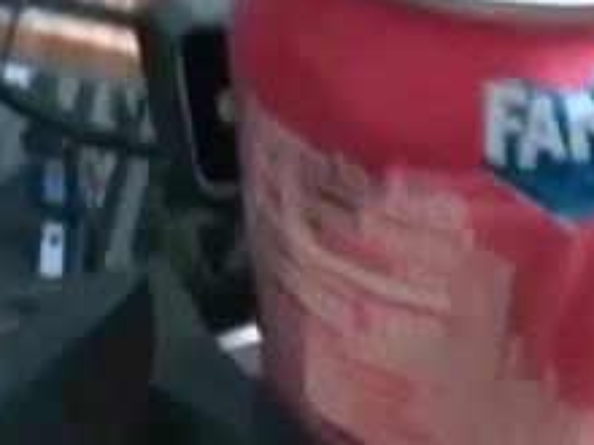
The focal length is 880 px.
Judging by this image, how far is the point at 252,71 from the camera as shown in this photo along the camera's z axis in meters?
0.10

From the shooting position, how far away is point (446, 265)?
0.323 feet

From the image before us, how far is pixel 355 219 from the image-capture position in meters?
0.10

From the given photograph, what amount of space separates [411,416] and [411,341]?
1.3 centimetres

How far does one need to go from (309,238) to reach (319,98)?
0.066 feet

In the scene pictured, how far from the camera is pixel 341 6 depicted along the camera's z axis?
0.306 ft

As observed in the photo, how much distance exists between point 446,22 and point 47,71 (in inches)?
56.31

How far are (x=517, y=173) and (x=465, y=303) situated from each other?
0.063ft

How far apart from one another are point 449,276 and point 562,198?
16 mm

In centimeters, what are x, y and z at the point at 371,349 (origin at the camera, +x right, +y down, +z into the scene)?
(1.0, 1.6, 11.2)

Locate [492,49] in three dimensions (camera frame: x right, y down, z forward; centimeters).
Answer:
(2.0, -1.8, 8.7)

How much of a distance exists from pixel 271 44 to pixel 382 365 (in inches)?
1.67

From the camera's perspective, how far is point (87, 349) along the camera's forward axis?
0.297 ft

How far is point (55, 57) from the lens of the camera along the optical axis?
143.6cm

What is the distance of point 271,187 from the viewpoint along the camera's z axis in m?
0.11

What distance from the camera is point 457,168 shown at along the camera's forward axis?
9.0 cm

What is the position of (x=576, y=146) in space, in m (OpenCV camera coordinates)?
(0.029, -0.008, 0.088)

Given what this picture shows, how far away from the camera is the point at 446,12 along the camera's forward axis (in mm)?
88
